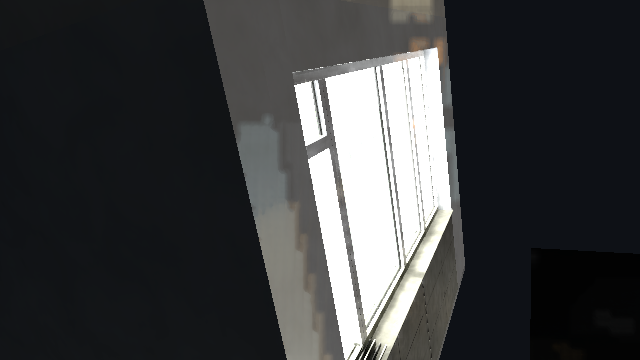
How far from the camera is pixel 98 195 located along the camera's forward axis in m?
1.469

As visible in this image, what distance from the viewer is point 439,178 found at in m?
3.741

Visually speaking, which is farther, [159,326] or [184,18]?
[159,326]

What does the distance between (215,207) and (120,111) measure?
0.445 m

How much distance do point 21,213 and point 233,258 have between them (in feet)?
4.007

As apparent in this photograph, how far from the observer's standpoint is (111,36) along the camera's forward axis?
1175 mm

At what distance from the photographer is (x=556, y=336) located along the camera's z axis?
28.624 metres

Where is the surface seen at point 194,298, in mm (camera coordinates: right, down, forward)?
(-447, 422, 1401)

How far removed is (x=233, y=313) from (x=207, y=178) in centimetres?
48.0

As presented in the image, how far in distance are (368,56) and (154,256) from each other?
4.408ft

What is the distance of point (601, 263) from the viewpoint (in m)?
36.225

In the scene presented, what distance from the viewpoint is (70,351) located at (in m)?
2.029

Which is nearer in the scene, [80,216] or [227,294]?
[227,294]

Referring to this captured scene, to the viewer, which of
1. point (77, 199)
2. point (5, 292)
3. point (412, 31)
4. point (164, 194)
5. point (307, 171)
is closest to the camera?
point (164, 194)

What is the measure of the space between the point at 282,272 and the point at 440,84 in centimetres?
275.0

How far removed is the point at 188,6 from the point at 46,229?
1307 millimetres

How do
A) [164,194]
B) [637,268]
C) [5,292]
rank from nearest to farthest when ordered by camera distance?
[164,194] → [5,292] → [637,268]

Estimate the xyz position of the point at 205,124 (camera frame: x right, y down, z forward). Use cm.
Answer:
(-32.5, -15.7, 111.6)

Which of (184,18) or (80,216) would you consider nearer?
(184,18)

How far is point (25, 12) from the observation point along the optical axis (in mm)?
1322

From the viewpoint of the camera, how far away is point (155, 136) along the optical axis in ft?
4.022

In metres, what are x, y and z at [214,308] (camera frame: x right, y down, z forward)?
(-0.366, 0.446, 1.367)

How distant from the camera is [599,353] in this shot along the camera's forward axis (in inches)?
1043.74
